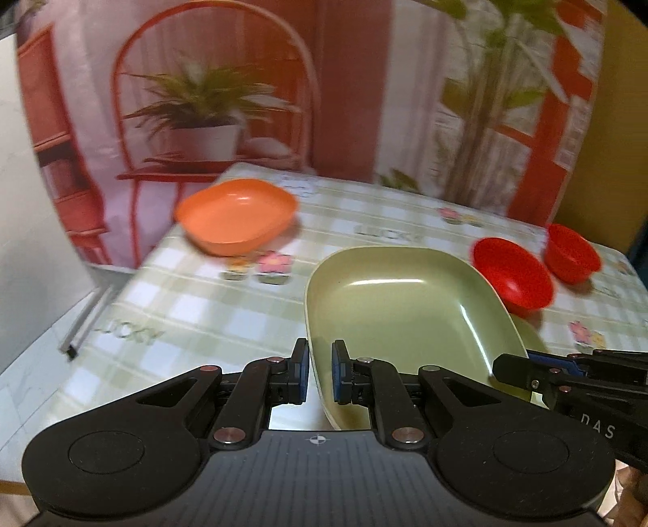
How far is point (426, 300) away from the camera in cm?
20.3

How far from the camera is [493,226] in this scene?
423 millimetres

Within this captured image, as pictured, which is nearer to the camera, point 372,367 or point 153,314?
point 372,367

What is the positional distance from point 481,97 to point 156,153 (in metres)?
0.602

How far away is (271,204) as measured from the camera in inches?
15.36

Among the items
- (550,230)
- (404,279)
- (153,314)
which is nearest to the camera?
(404,279)

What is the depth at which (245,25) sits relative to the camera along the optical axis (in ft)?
1.078

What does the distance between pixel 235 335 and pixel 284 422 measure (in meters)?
0.090

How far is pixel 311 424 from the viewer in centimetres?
20.1

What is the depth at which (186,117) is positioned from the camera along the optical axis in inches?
17.98

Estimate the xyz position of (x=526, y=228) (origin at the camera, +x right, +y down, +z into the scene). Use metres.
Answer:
(0.365, -0.082, 0.435)

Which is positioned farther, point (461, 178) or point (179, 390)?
point (461, 178)

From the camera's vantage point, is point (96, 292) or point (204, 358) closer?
point (204, 358)

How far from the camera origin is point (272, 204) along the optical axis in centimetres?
39.0

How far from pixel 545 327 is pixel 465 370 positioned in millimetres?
197

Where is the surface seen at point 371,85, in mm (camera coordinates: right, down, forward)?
(82, -290, 394)

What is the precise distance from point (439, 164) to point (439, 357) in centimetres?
40.5

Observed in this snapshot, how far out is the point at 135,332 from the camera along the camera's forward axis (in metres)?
0.244

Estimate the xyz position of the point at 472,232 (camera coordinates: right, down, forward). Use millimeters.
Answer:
(226, -62, 400)

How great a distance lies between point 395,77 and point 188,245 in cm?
38.0

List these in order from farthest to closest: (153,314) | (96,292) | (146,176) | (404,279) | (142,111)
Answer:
(96,292) > (146,176) > (142,111) > (153,314) > (404,279)

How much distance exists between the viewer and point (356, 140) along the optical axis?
0.475m

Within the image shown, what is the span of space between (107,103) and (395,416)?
655mm
